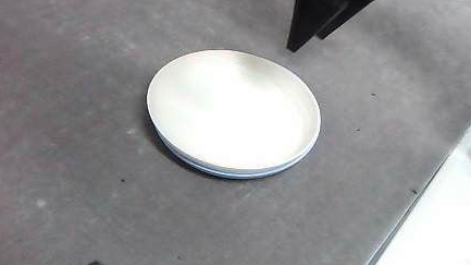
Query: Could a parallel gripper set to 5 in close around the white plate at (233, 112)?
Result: No.
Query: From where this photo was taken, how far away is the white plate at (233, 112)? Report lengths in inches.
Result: 24 in.
